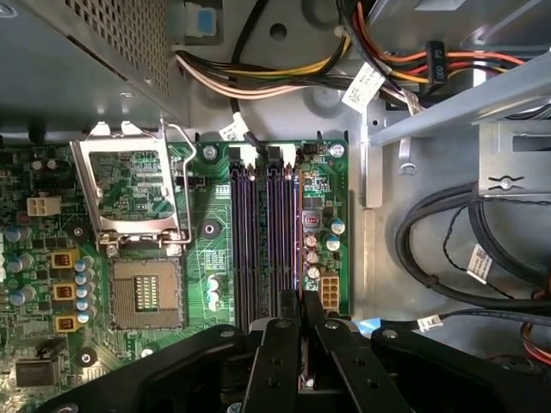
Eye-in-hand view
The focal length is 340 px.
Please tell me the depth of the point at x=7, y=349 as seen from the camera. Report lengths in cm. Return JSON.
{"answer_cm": 19.6}
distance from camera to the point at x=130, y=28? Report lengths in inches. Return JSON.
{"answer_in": 4.5}
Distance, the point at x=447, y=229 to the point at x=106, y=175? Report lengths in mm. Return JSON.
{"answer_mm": 209}
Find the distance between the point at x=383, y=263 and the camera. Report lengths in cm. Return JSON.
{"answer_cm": 21.6}
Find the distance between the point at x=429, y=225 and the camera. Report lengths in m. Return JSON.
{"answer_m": 0.216}
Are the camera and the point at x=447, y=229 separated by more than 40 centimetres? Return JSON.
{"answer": false}
